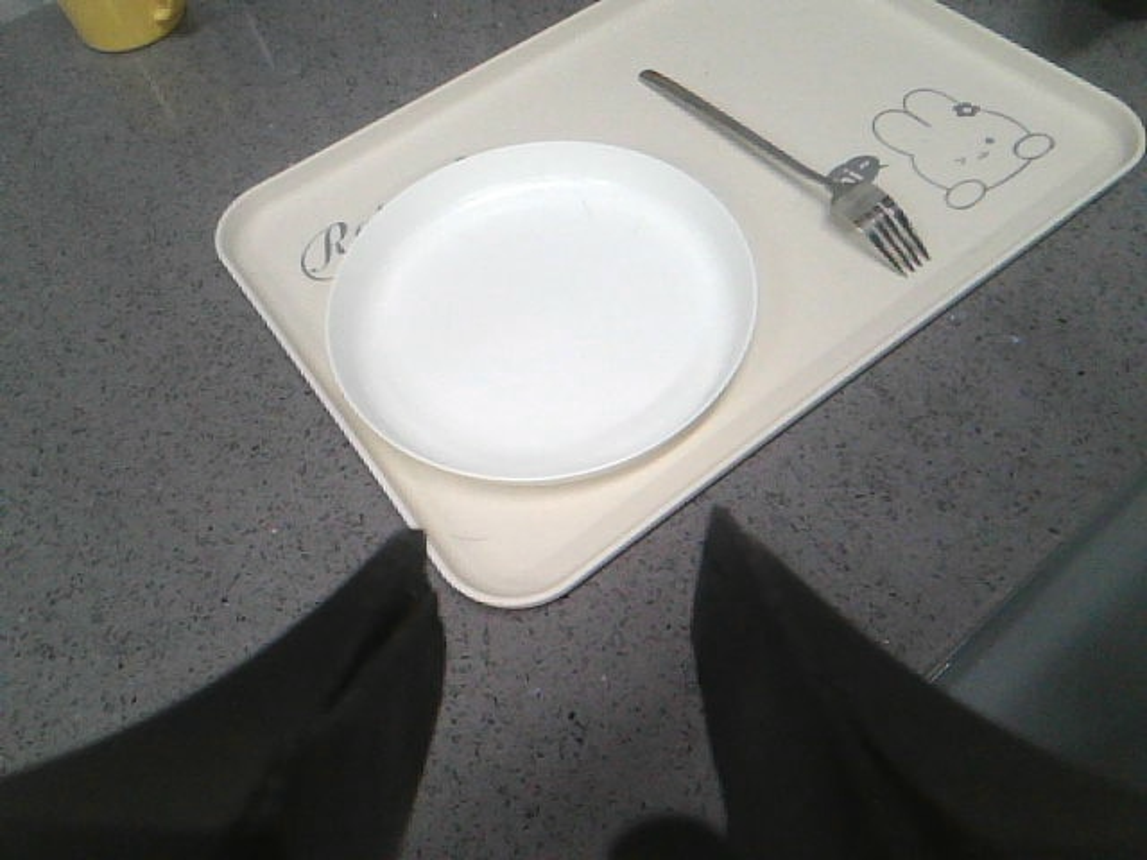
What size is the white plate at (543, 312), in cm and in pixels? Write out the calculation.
True span ≈ 18.2 cm
Opposite edges: (328, 311), (755, 311)
Span in pixels = 755 − 328 = 427 px
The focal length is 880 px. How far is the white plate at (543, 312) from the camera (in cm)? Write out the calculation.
Depth = focal length × true span / span in pixels = 880 × 18.2 / 427 = 37.5 cm
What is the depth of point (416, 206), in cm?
41.6
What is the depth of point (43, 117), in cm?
51.2
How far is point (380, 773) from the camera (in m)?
0.090
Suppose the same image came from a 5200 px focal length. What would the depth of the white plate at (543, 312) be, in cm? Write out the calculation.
Depth = focal length × true span / span in pixels = 5200 × 18.2 / 427 = 221.6 cm
